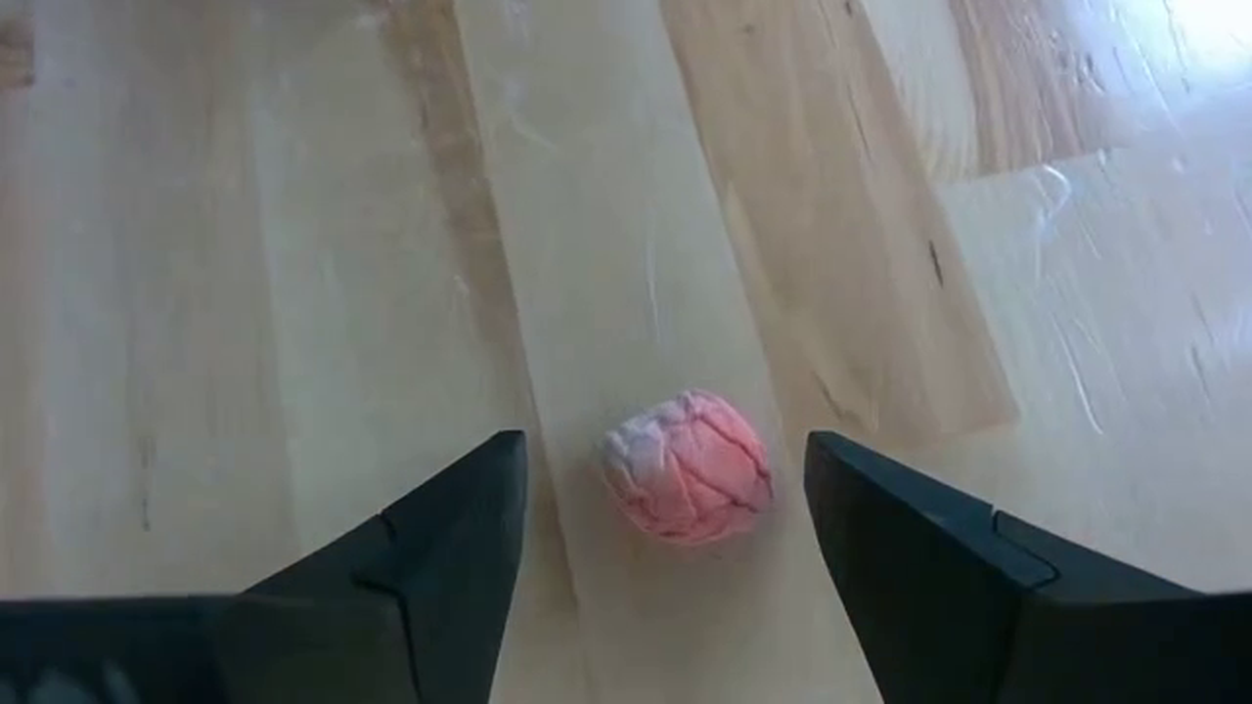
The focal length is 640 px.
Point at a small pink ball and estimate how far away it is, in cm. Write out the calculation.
Location: (689, 478)
Edges: (622, 508), (757, 440)
Apparent span = sqrt((757 - 622)**2 + (508 - 440)**2) = 151 px
True span ~ 2.5 cm
Depth = focal length * true span / apparent span = 640 * 2.5 / 151 = 10.6 cm
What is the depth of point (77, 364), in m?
0.12
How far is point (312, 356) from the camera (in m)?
0.12
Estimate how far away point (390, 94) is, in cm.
13.2
